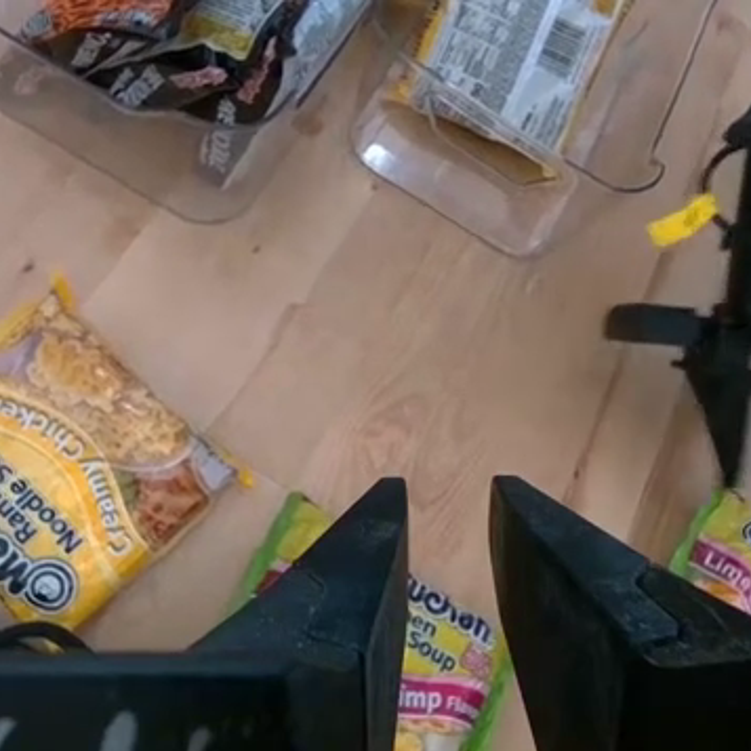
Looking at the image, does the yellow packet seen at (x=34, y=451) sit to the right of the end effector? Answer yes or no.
no
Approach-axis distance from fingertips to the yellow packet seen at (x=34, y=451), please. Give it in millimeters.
approximately 168 mm
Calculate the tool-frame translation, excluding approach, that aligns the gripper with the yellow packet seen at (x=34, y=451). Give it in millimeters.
left: 167 mm / down: 71 mm
